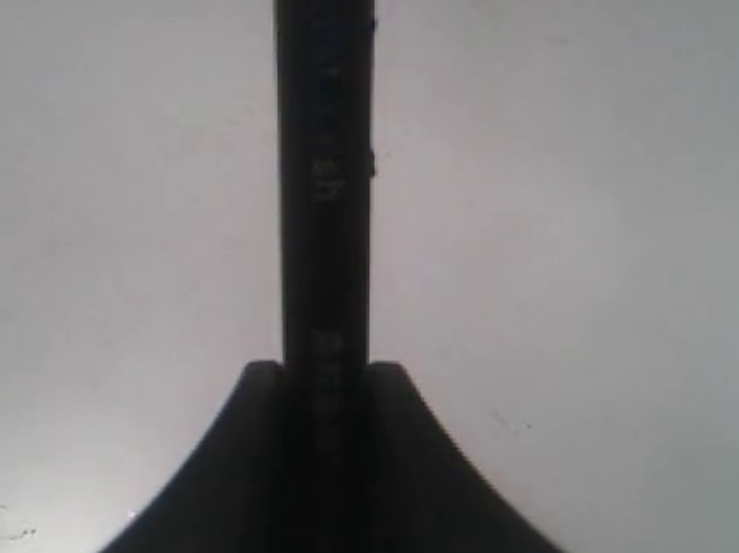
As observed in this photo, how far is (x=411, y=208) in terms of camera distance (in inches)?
9.04

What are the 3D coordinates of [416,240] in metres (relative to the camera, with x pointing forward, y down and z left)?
(0.235, -0.010, -0.013)

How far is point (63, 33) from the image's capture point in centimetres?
20.9

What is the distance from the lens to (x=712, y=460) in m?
0.269

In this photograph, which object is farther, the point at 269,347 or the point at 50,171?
the point at 269,347

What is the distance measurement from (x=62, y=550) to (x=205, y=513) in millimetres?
288

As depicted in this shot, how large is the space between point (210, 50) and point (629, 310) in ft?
0.443

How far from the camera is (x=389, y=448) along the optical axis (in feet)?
0.295

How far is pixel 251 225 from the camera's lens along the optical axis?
23.8 cm

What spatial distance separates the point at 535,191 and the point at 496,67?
1.44 inches

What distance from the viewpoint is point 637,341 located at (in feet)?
0.811

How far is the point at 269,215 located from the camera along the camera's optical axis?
0.771 feet

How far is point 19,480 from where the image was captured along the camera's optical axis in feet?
1.021

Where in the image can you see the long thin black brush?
[324, 136]

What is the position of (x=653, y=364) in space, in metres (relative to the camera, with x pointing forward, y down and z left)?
(0.251, 0.025, -0.081)

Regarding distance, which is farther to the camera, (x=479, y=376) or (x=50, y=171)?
(x=479, y=376)

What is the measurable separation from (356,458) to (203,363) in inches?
7.44

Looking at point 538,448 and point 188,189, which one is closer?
point 188,189
